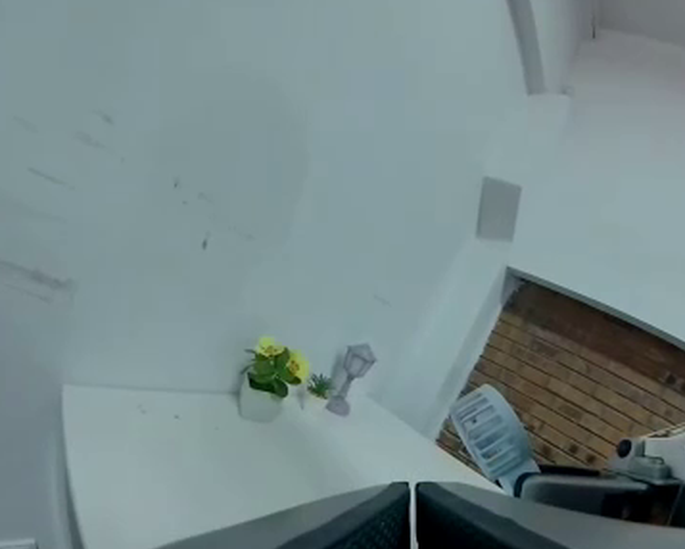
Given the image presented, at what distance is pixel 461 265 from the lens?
1.03 m

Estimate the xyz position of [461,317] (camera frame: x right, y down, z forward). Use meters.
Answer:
(0.421, 0.145, 0.964)

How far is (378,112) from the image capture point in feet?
1.89

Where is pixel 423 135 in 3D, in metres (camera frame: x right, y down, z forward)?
(0.182, -0.346, 0.682)

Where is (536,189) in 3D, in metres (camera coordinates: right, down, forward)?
(0.683, -0.348, 0.922)

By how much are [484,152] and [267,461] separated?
1050 millimetres

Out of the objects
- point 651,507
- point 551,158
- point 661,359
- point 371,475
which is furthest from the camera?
point 551,158

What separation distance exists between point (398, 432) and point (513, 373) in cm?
57.7

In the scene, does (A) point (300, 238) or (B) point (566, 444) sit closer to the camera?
(A) point (300, 238)

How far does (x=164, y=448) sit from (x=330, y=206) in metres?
0.49

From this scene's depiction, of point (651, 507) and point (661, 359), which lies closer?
point (651, 507)

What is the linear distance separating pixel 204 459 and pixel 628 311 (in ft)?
3.86

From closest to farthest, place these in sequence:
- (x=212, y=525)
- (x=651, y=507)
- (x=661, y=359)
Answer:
(x=651, y=507)
(x=212, y=525)
(x=661, y=359)

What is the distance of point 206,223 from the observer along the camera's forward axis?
17.31 inches

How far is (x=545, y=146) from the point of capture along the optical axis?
0.87 meters

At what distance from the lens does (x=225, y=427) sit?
0.43 metres

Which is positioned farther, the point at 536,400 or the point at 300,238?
the point at 536,400

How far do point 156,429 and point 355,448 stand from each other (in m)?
0.38

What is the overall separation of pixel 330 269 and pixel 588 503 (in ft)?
1.90

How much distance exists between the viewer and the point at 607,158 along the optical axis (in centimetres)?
85.0

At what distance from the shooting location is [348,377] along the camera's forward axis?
693mm

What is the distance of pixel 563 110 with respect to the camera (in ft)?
2.91

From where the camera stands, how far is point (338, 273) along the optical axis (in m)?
0.65
